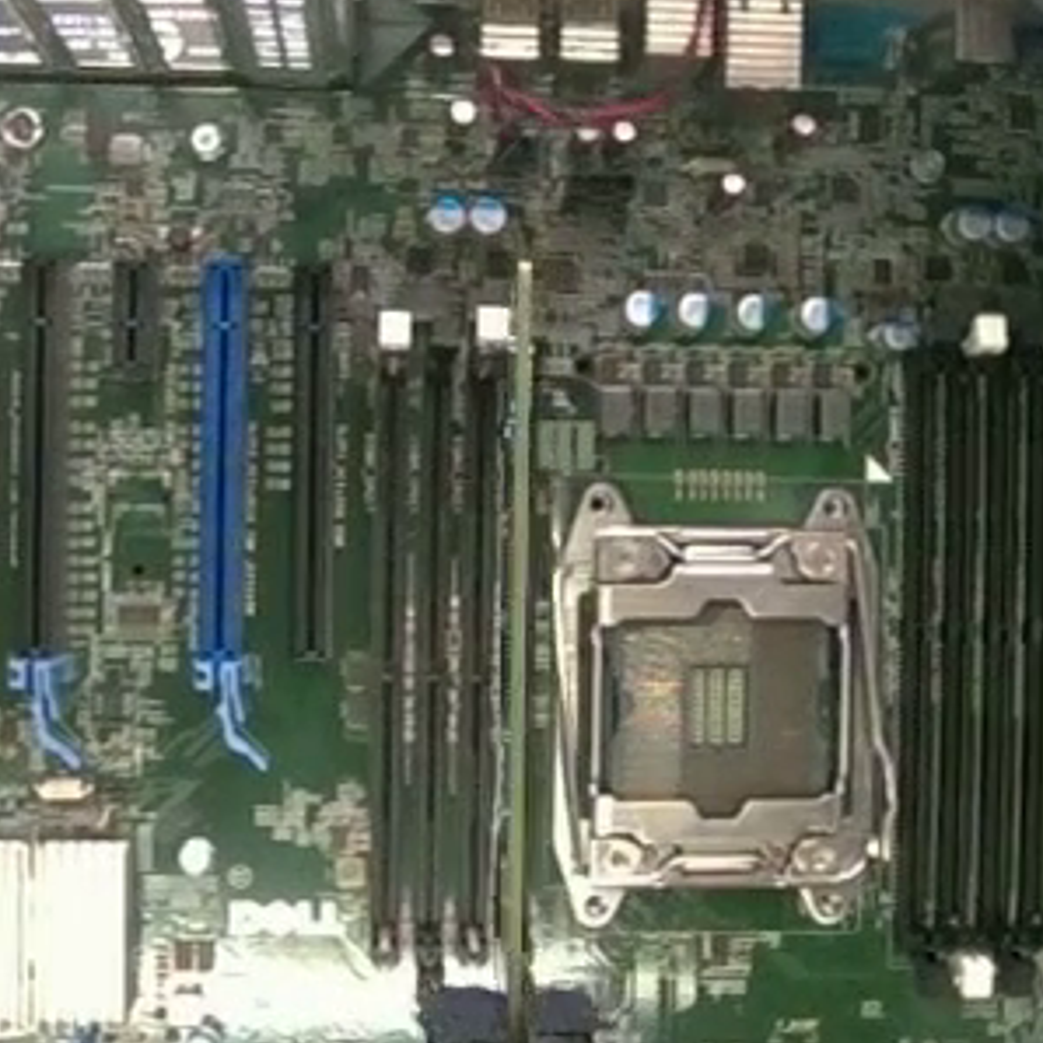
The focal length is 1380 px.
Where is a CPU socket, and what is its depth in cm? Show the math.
Pixel: (719, 757)
Edges: (722, 530), (722, 887)
Apparent span = 887 − 530 = 357 px
Real span ≈ 8.3 cm
Distance = focal length × real span ÷ apparent span = 1380 × 8.3 ÷ 357 = 32.1 cm
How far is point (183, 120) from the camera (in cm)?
32.0
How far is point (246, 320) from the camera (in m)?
0.32
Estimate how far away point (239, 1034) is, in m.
0.32
